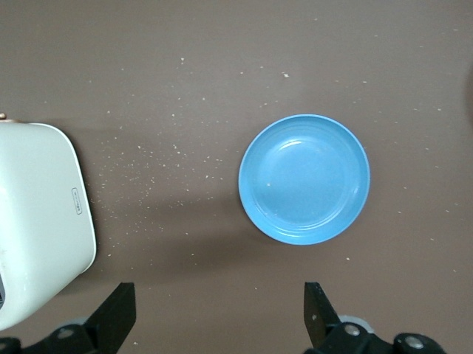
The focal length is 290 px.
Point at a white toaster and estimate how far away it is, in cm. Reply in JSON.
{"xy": [46, 228], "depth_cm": 32.3}
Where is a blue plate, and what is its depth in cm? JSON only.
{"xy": [304, 176], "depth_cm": 44.4}
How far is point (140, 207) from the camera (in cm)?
44.4
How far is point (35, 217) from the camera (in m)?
0.309
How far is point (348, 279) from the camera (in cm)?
48.0
